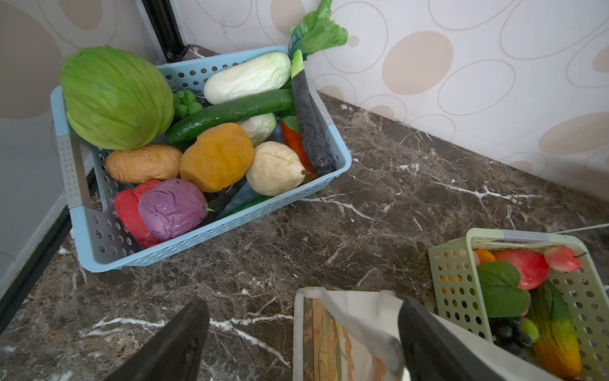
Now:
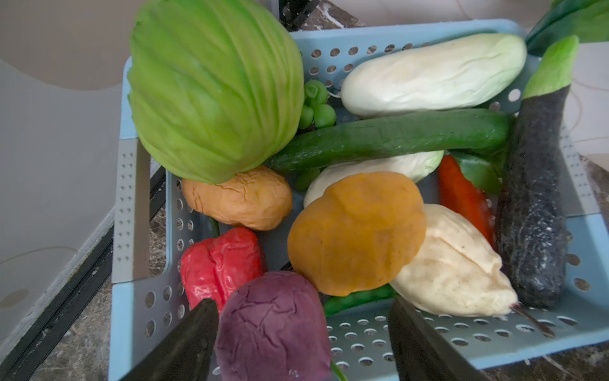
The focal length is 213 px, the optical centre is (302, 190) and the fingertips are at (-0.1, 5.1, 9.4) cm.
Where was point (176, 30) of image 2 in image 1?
[88, 66]
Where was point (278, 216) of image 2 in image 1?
[175, 166]
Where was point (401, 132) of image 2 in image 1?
[235, 106]
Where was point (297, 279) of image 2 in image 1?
[185, 181]
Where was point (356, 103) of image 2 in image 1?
[212, 98]
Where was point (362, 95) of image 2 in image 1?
[213, 93]
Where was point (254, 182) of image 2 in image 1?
[155, 149]
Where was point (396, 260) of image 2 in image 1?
[233, 158]
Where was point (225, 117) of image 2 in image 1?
[122, 102]
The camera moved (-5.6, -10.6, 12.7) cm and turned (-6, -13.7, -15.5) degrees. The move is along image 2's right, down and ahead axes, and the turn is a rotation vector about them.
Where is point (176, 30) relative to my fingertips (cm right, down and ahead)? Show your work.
Match in image 1: (88, 66)
Lens distortion: small, but non-square pixels can throw off triangulation
Depth ≈ 8.1 cm
Right of the camera ≈ -4.8 cm
Down from the camera ≈ -5.7 cm
From the fingertips = (right, down, depth) - fingertips = (-4.8, -5.7, 8.1) - (-0.1, 5.1, 9.4) = (-4.7, -10.8, -1.3) cm
Would the fingertips close on that exact spot? no
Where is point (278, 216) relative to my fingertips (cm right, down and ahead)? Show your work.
Match in image 1: (175, 166)
Lens distortion: small
Without the rotation = (175, 166) rotated by (6, 13.7, 15.5) degrees = (247, 122)
Shift in y = 122 - 216 = -94 px
Pixels from centre = 122 - 190 = -68 px
Depth = (focal length * move down - pixels from centre * move ahead) / shift = (213 * (-10.6) - (-68) * 12.7) / (-94) = (-2257.8 - (-863.6)) / (-94) = -1394.2 / (-94) = 14.8 cm
Right of the camera = (x - centre x) * depth / focal length = (278 - 302) * 14.8 / 213 = -1.7 cm
Down from the camera = (y - centre y) * depth / focal length = (216 - 190) * 14.8 / 213 = 1.8 cm
From the fingertips = (right, down, depth) - fingertips = (-1.7, 1.8, 14.8) - (-0.1, 5.1, 9.4) = (-1.6, -3.3, 5.4) cm
Would the fingertips close on that exact spot? no
